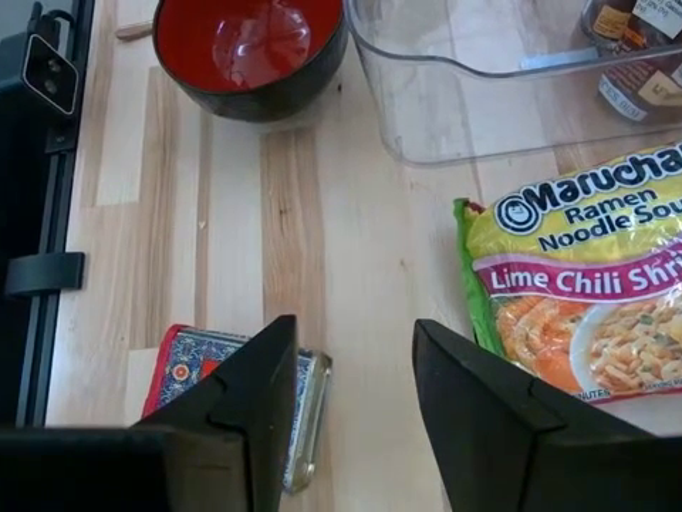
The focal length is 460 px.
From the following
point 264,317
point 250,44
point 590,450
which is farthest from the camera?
point 250,44

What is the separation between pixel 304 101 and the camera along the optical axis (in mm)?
270

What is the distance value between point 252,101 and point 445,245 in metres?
0.135

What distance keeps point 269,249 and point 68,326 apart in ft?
0.464

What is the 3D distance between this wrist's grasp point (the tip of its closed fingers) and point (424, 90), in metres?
0.133

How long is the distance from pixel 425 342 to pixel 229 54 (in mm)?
260

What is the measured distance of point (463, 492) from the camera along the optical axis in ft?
0.261

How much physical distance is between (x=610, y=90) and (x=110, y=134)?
1.032ft

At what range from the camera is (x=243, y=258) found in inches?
11.22

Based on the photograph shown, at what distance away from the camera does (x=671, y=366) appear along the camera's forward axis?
0.200 meters

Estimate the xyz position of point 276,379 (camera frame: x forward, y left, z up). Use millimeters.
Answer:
(74, 11, -20)

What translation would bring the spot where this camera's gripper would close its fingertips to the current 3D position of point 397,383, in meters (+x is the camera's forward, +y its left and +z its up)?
(0.141, -0.026, -0.050)

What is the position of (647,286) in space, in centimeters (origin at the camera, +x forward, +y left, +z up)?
(20.8, -13.4, -1.3)

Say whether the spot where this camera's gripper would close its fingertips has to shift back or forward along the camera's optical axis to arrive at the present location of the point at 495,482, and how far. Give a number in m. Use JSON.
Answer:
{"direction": "back", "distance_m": 0.040}

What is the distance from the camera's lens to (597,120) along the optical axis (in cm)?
24.8

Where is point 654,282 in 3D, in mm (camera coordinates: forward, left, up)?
(208, -136, -12)

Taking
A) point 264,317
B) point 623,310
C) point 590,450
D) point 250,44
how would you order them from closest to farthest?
point 590,450 → point 623,310 → point 264,317 → point 250,44

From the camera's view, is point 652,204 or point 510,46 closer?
point 652,204

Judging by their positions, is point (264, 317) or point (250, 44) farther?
point (250, 44)

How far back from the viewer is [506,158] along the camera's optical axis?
0.279m

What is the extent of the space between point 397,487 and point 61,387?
0.210 metres

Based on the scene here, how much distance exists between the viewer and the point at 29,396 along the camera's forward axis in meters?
0.277

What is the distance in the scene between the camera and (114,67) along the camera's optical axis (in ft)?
1.142

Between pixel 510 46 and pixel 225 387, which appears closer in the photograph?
pixel 225 387

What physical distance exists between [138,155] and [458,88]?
22.8cm

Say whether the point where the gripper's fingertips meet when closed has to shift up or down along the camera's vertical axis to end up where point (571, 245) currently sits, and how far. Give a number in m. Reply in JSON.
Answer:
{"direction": "up", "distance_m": 0.024}

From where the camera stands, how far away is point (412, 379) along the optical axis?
250 mm
